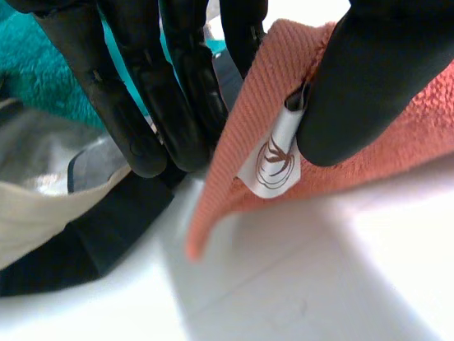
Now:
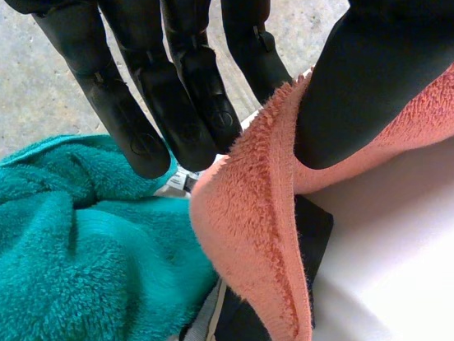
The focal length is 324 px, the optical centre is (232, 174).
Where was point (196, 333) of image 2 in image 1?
hidden
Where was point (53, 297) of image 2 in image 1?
[45, 47]
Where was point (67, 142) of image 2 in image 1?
out of view
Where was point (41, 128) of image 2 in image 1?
out of view
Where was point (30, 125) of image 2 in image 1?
out of view
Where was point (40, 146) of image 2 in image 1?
out of view
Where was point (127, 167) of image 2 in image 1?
out of view
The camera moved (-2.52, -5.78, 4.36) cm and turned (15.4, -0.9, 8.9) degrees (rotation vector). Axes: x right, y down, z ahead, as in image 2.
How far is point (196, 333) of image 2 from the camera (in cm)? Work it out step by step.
In image 1: hidden, so can't triangulate
Depth by eye ≈ 15.8 cm
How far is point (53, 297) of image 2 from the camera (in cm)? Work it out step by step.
In image 1: (45, 47)
Lens distortion: small
Without the rotation = (45, 47) rotated by (-15.4, 0.9, -8.9) degrees = (52, 168)
Shift in y = 168 − 297 = -129 px
Pixels from centre = 168 − 174 = -6 px
Depth = (focal length × move down − pixels from centre × move ahead) ÷ shift = (324 × (-5.78) − (-6) × 4.36) ÷ (-129) = (-1872.72 − (-26.16)) ÷ (-129) = -1846.56 ÷ (-129) = 14.3 cm
